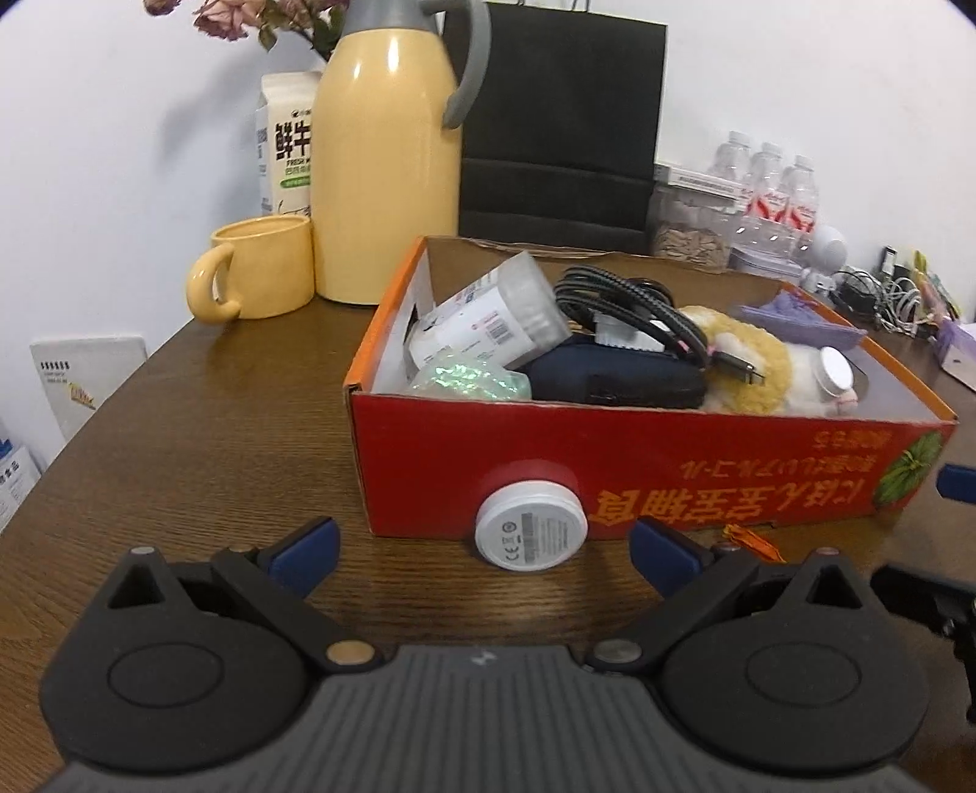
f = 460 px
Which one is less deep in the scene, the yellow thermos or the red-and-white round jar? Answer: The red-and-white round jar.
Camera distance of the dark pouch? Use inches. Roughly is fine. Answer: Approximately 8 inches.
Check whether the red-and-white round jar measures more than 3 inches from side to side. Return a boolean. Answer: False
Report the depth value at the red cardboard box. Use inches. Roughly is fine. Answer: Approximately 6 inches.
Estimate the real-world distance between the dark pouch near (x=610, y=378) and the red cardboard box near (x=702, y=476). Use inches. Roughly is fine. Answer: Approximately 2 inches.
